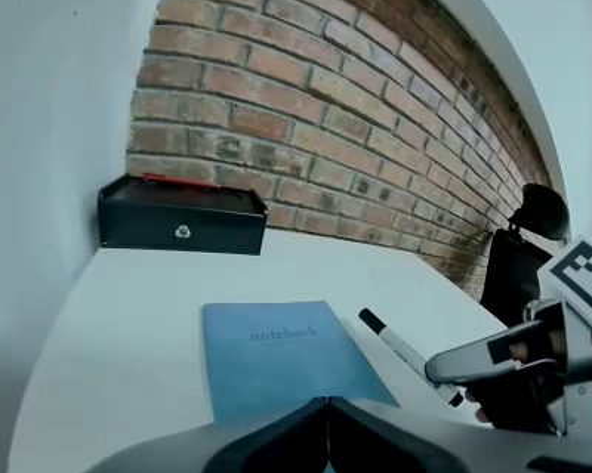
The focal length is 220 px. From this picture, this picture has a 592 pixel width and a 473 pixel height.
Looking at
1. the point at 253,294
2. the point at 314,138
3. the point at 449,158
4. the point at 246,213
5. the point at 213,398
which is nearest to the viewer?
the point at 213,398

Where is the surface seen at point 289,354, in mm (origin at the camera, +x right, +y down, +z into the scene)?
(-8, 106, 185)

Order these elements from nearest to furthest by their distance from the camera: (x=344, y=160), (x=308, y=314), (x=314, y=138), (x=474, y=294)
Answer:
(x=308, y=314) → (x=314, y=138) → (x=344, y=160) → (x=474, y=294)

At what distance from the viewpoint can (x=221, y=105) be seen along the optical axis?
1.293 feet

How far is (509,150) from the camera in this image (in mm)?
700

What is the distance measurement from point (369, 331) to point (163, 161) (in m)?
0.45

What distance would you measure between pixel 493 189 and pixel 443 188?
368 millimetres

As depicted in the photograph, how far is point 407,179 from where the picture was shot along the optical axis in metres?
0.60

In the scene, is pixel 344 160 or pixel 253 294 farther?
pixel 344 160

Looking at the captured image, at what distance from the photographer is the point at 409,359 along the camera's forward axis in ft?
0.58

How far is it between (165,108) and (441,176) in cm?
73.1

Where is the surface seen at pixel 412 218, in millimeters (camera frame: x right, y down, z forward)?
(361, -70, 660)

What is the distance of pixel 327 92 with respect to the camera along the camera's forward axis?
443 millimetres

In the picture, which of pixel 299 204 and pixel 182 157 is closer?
pixel 182 157

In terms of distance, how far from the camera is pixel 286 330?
0.700ft

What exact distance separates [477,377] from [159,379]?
9.93 inches

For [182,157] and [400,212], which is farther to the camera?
[400,212]

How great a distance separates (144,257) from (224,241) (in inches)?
4.60

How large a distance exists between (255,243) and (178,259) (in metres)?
0.12

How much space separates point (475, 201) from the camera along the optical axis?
0.75 metres

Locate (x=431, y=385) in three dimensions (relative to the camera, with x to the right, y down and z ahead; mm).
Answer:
(121, 129, 148)

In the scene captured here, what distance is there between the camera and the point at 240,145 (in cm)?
43.4

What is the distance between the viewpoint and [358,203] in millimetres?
574
